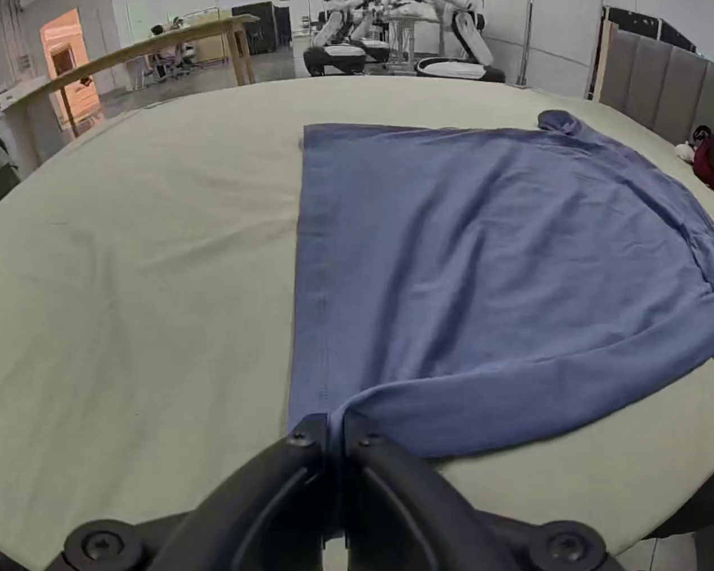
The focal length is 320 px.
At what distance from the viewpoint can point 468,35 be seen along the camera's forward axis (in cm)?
193.0

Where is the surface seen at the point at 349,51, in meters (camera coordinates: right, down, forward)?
(-0.044, -2.629, 2.987)

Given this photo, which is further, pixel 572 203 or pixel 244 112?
pixel 244 112

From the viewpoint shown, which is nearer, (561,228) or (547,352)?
(547,352)

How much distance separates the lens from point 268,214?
0.294m

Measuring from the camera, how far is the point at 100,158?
1.622 ft

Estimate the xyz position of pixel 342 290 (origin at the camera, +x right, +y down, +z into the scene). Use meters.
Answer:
(-0.010, 0.003, 0.215)

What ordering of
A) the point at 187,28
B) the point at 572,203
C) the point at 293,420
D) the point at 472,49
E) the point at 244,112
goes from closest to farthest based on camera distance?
1. the point at 293,420
2. the point at 572,203
3. the point at 244,112
4. the point at 187,28
5. the point at 472,49

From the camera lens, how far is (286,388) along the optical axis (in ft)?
0.555

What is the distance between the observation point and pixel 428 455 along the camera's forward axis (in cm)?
12.8

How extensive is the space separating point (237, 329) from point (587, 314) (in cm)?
24.8

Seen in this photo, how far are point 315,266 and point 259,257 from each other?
0.050m

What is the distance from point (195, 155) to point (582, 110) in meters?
1.090

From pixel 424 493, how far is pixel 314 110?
64.2 centimetres

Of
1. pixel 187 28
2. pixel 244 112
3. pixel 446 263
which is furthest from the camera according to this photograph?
pixel 187 28

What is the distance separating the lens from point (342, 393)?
0.164 metres

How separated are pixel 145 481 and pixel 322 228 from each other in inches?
8.84

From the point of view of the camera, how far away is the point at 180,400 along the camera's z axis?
160 mm

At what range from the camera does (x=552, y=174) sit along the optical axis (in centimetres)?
35.6

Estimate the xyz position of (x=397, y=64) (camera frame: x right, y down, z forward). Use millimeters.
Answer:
(600, -3023, 3701)

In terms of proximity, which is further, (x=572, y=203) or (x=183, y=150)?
(x=183, y=150)

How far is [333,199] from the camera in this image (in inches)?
11.76

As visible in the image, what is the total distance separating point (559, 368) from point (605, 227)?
234mm
